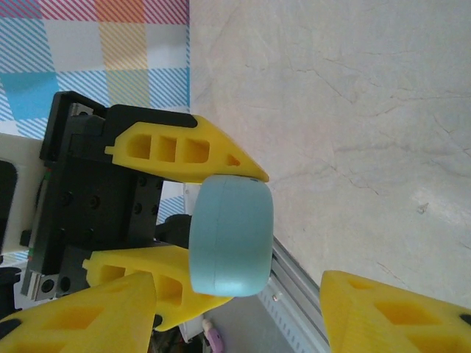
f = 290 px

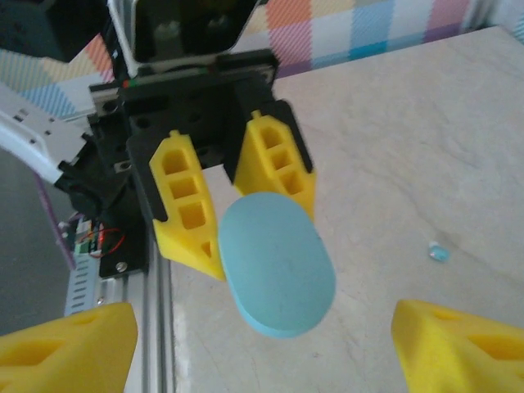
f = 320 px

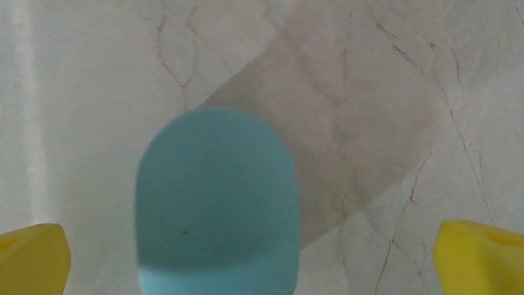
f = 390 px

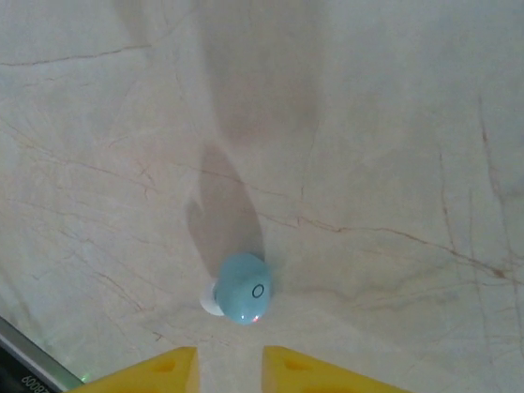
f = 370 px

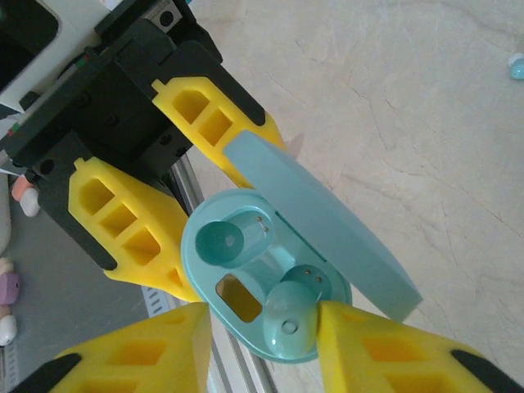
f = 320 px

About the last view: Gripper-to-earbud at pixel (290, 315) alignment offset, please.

0.3 inches right, 0.3 inches up

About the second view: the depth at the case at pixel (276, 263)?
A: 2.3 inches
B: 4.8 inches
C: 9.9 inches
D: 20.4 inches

B

